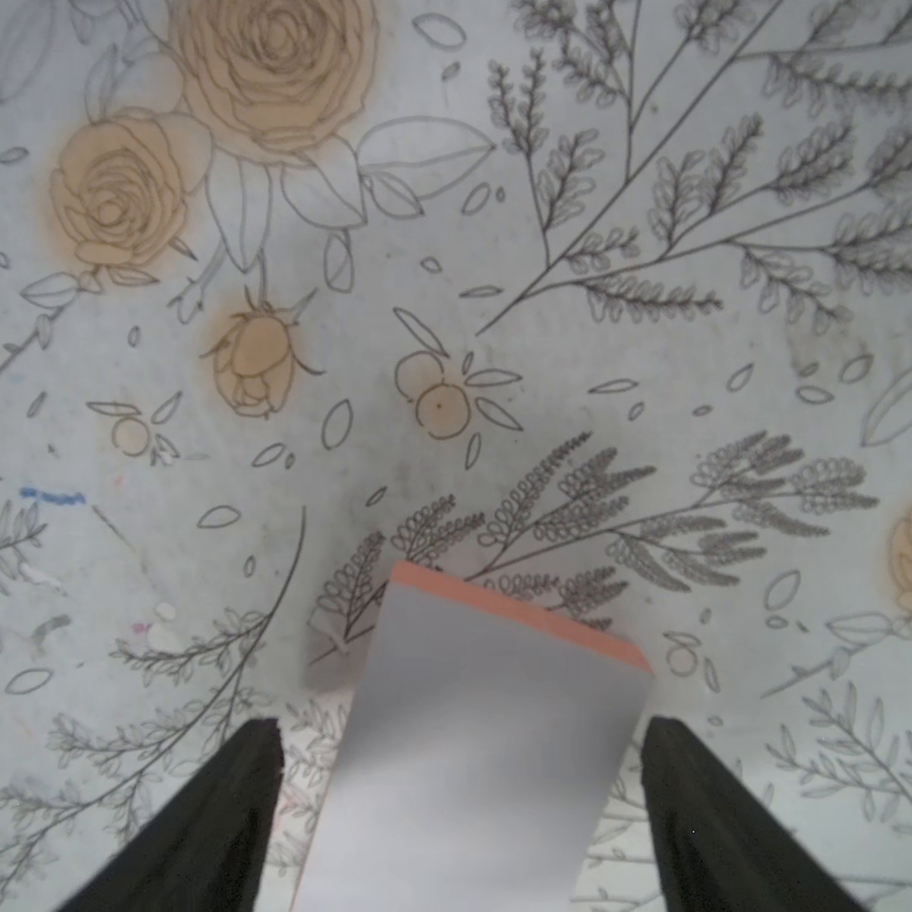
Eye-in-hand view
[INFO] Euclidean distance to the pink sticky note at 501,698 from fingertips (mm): 11
